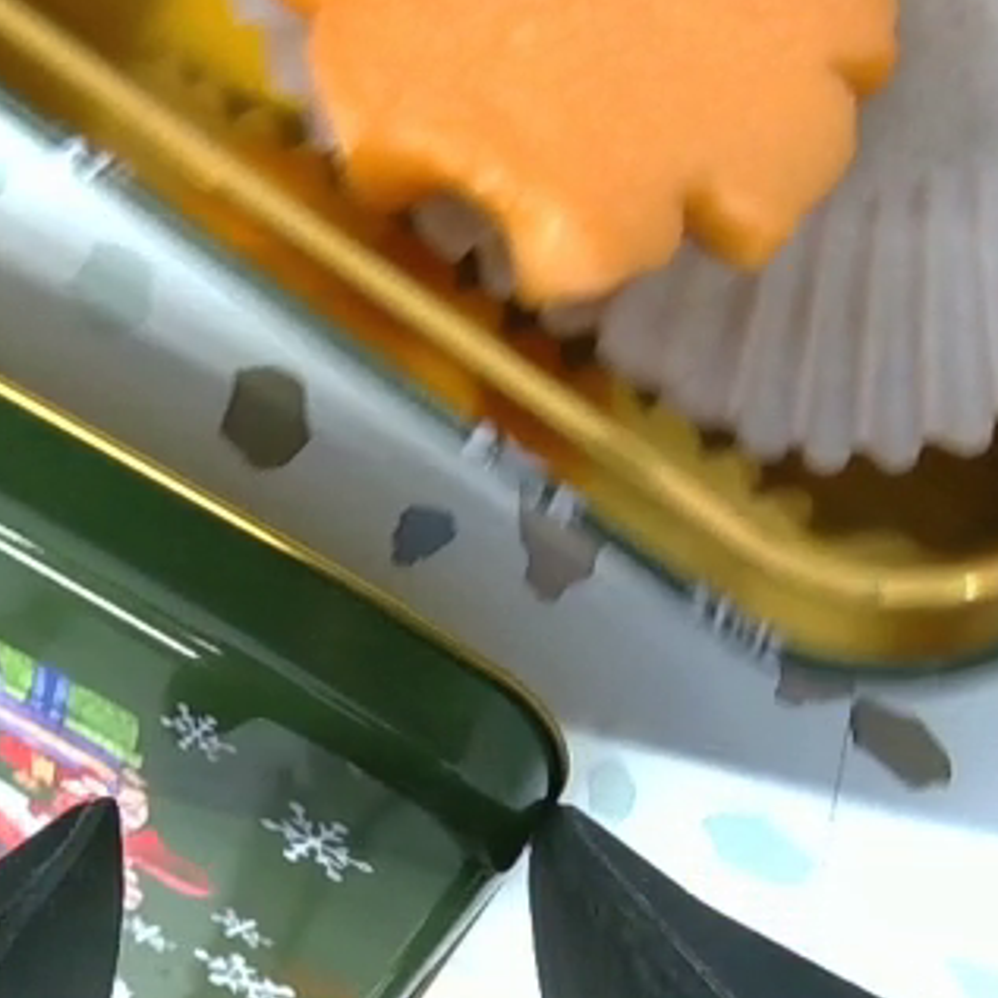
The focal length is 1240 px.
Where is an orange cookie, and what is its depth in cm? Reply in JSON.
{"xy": [596, 58], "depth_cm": 8.0}
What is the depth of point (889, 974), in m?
0.17
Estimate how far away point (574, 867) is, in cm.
12.4
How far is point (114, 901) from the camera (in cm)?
14.4
